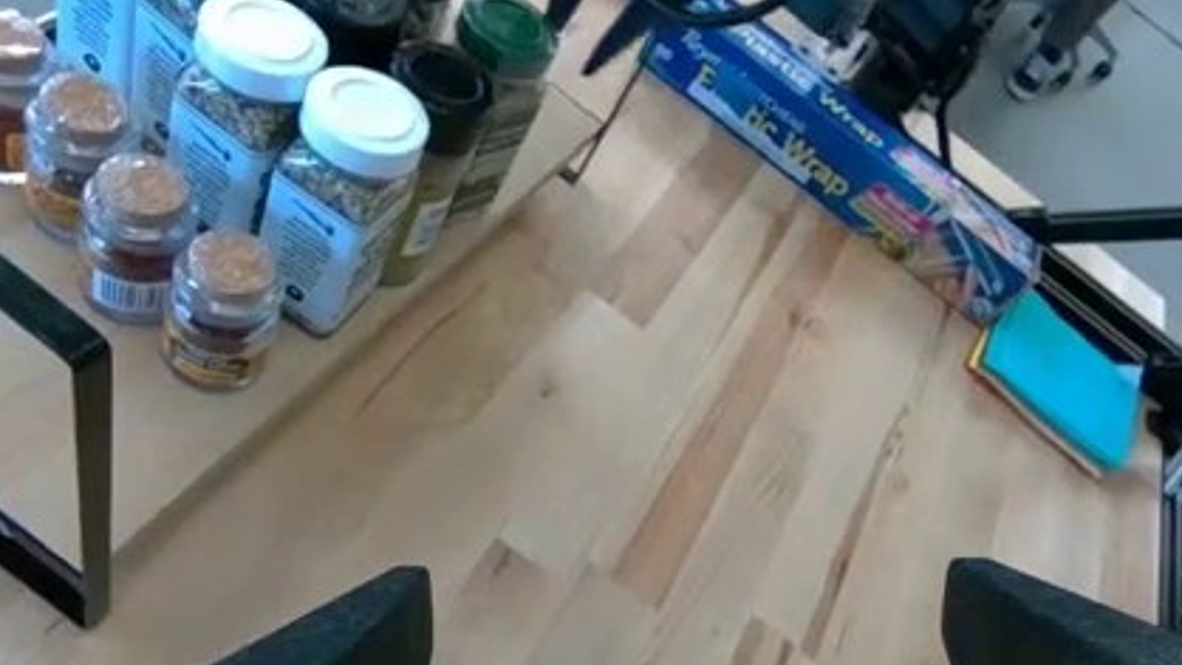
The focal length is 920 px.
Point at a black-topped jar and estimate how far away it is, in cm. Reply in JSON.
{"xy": [439, 74], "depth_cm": 36.4}
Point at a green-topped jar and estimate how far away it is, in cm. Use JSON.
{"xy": [504, 32], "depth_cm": 39.1}
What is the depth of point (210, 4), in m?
0.33
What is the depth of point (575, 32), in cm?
70.5
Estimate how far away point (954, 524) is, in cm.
59.7
